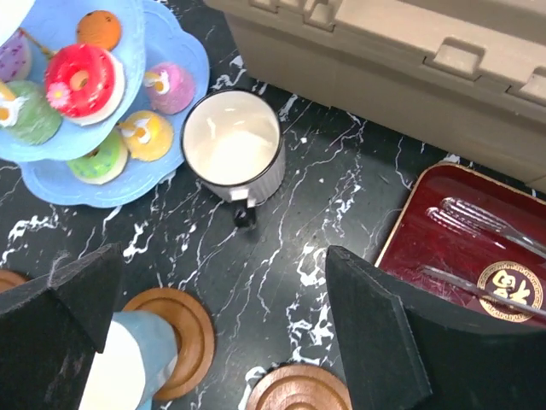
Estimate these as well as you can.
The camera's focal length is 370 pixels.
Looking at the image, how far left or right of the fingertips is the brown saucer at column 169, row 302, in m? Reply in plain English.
The left/right gap between the gripper fingers and the brown saucer at column 169, row 302 measures 0.066 m to the left.
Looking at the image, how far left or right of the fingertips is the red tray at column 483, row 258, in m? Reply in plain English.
The left/right gap between the gripper fingers and the red tray at column 483, row 258 measures 0.239 m to the right.
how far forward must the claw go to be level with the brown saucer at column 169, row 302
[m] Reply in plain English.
The fingertips would draw even with the brown saucer at column 169, row 302 after a forward move of 0.090 m.
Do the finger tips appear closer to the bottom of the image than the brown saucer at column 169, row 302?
No.
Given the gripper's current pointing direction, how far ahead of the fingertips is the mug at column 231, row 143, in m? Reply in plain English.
Projected onto the approach axis, the distance from the fingertips to the mug at column 231, row 143 comes to 0.163 m.
